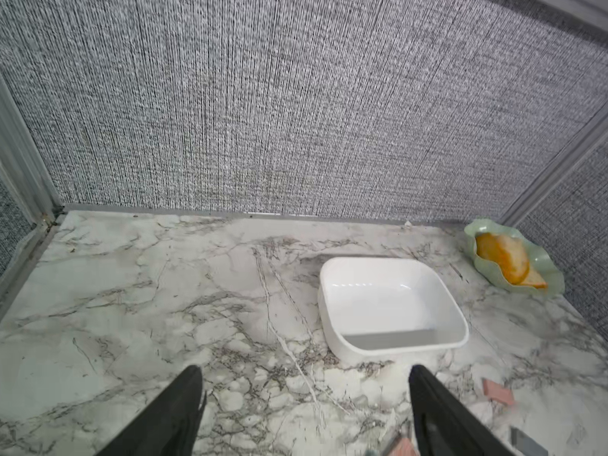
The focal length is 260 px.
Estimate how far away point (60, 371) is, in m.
0.30
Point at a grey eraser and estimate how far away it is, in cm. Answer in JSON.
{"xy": [519, 437], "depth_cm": 38.0}
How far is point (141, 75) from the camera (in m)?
0.40
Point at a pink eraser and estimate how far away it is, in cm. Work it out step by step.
Location: (496, 391)
Opposite edges: (482, 385), (514, 400)
Apparent size = sqrt((514 - 482)^2 + (400 - 385)^2) = 35 px
Real size: about 5.5 cm
Depth = focal length * real size / apparent size = 260 * 5.5 / 35 = 40.9 cm
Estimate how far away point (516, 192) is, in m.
0.75
